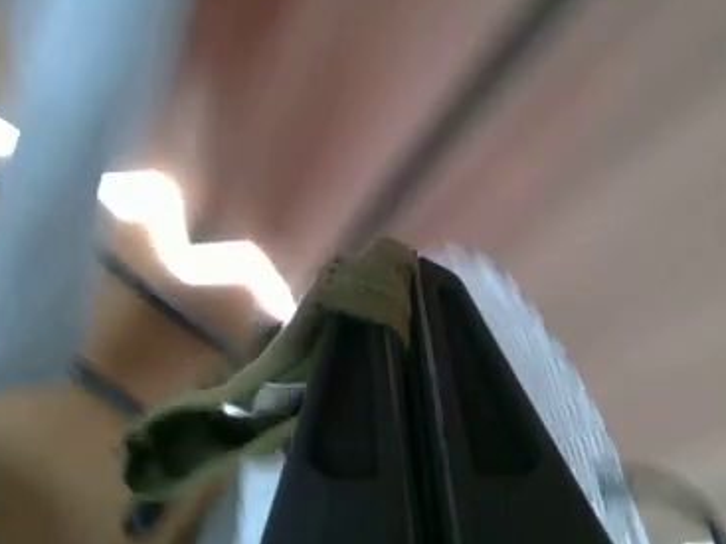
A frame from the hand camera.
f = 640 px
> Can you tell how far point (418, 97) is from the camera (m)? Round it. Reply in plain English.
The estimated depth of point (418, 97) from the camera is 0.70 meters.
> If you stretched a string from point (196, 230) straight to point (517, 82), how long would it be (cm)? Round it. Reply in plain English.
The vector from point (196, 230) to point (517, 82) has a length of 52 centimeters.
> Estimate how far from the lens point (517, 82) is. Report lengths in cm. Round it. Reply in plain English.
Relative to the camera, point (517, 82) sits at a depth of 67 centimeters.
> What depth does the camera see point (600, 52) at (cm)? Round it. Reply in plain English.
The range from the camera to point (600, 52) is 62 centimeters.
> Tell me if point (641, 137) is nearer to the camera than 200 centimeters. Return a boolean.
True
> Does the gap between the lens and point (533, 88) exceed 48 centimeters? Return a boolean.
True
